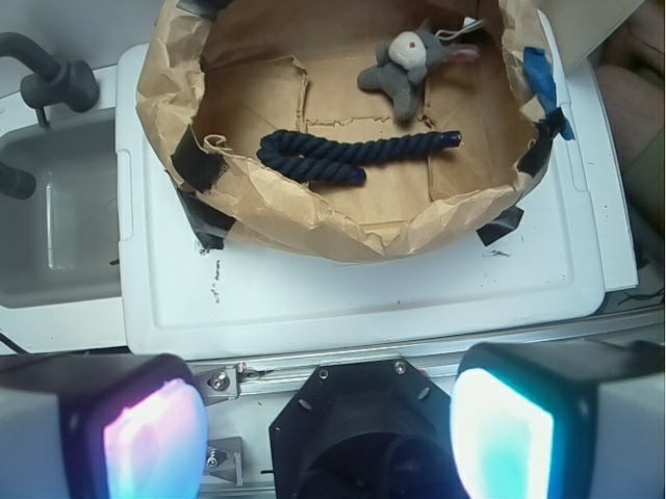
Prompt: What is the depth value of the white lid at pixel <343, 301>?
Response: 27.9 centimetres

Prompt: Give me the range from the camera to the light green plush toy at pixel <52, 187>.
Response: Not in this picture

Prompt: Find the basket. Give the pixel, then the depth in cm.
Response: <313, 222>, 16.9 centimetres

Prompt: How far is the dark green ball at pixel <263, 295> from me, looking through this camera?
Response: No dark green ball in view

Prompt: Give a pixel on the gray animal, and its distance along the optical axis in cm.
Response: <405, 64>, 25.4 centimetres

